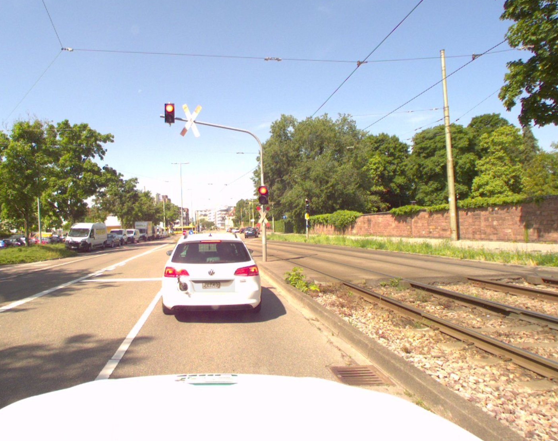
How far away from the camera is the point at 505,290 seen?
30.8 ft

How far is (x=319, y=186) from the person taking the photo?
2161 inches

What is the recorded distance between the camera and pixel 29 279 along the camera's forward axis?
38.3 feet

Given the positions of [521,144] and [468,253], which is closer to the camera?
[468,253]

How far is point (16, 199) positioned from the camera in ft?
77.4

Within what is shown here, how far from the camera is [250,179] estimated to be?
6535 centimetres

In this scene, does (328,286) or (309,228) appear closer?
(328,286)

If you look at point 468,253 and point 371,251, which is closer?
point 468,253

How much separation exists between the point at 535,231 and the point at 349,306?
624 inches

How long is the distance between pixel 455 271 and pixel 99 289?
31.3ft

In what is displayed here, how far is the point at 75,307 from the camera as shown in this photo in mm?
7005

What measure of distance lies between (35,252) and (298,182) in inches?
1587

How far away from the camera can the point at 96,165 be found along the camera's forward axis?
106 feet

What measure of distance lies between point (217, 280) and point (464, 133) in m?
90.7

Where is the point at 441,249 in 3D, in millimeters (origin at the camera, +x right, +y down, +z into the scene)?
(5958, 1114, 16356)

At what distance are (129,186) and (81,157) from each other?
20.7 metres

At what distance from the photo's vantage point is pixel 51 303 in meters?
7.40

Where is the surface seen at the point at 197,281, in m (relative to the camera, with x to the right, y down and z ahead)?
(-1.37, 0.98, 6.18)

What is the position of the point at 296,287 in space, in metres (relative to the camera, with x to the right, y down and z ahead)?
(0.31, 1.51, 9.04)

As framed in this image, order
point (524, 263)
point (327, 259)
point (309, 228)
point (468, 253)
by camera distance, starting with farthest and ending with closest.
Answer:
point (309, 228) > point (327, 259) > point (468, 253) > point (524, 263)

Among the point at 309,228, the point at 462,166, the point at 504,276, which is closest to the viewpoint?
the point at 504,276

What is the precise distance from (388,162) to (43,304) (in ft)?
273

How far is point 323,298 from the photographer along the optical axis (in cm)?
836
